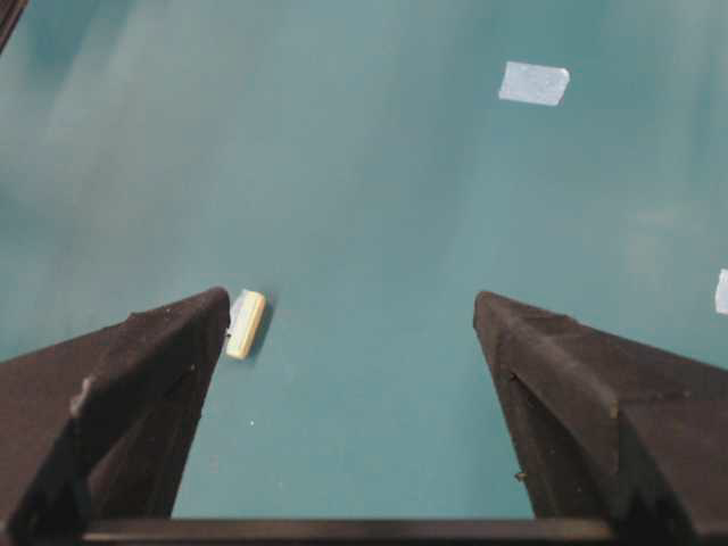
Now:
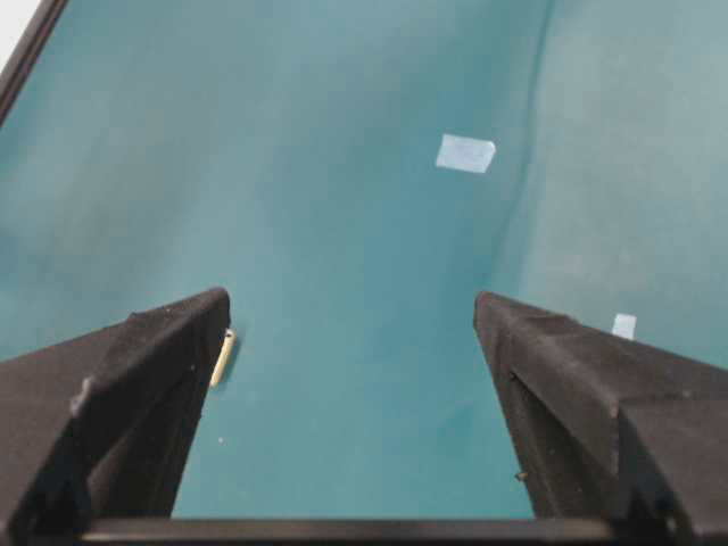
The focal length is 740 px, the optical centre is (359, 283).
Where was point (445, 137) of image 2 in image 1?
[509, 64]
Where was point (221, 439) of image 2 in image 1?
[245, 422]
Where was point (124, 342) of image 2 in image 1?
on the gripper
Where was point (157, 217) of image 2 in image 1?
[170, 163]
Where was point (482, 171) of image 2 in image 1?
[554, 103]
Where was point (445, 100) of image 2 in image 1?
[507, 21]
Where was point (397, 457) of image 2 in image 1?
[455, 444]
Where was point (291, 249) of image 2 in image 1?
[327, 199]
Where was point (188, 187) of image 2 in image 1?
[205, 127]
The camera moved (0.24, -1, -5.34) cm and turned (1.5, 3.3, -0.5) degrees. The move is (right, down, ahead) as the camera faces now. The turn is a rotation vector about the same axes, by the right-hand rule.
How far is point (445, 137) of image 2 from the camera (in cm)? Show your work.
In image 1: (509, 64)
Lens distortion: small
Without the rotation = (509, 64) rotated by (-1.5, -3.3, 0.5) degrees = (466, 88)
Shift in y = 88 - 137 = -49 px
Pixels from centre = 88 - 283 = -195 px
Depth = (focal length * move down - pixels from centre * move ahead) / shift = (740 * (-1) - (-195) * (-5.34)) / (-49) = (-740 - 1041.3) / (-49) = -1781.3 / (-49) = 36.4 cm
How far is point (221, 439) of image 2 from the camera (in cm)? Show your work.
In image 1: (245, 422)
Lens distortion: small
Without the rotation = (245, 422) rotated by (-1.5, -3.3, 0.5) degrees = (199, 443)
Shift in x = 199 - 221 = -22 px
Pixels from centre = 199 - 359 = -160 px
Depth = (focal length * move right - pixels from centre * move ahead) / shift = (740 * 0.24 - (-160) * (-5.34)) / (-22) = (177.6 - 854.4) / (-22) = -676.8 / (-22) = 30.8 cm
